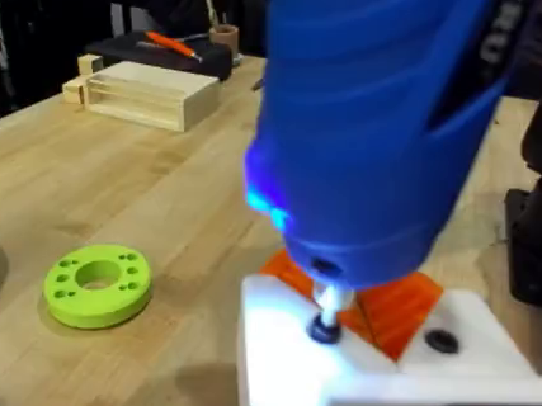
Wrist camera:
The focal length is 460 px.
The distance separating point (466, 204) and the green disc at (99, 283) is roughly 41.7 centimeters.
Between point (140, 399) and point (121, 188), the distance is 28.3 centimeters.
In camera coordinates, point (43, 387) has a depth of 30.3 centimeters.
